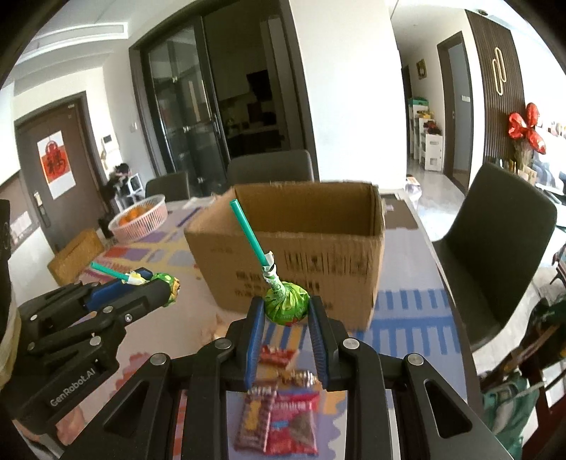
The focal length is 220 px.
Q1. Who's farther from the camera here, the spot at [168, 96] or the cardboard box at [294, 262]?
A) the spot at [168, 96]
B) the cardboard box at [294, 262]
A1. A)

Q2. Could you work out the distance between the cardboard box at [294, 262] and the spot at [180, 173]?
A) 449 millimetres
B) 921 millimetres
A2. B)

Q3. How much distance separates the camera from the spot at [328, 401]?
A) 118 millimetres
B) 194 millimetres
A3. B)

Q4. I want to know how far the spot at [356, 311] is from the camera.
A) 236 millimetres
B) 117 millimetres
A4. A)

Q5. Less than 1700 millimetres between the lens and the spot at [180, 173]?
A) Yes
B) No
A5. A)

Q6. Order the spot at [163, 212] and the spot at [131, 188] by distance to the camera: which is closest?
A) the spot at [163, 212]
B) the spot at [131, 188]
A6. A)

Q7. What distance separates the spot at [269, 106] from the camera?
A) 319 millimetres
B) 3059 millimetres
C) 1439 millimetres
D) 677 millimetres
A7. B)

